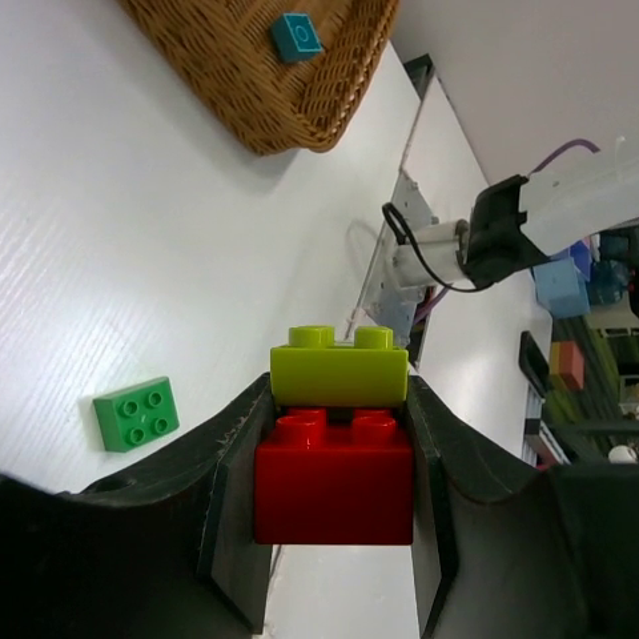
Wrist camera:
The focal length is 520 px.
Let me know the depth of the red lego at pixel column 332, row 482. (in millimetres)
103 millimetres

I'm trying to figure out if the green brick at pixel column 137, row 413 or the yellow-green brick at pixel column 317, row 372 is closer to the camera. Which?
the yellow-green brick

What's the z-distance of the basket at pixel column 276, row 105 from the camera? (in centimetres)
35.8 centimetres

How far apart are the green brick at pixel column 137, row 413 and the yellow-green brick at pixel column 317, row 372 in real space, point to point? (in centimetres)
21.3 centimetres

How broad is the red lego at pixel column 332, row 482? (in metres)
0.031 metres

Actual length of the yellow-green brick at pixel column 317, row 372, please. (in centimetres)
3.2 centimetres

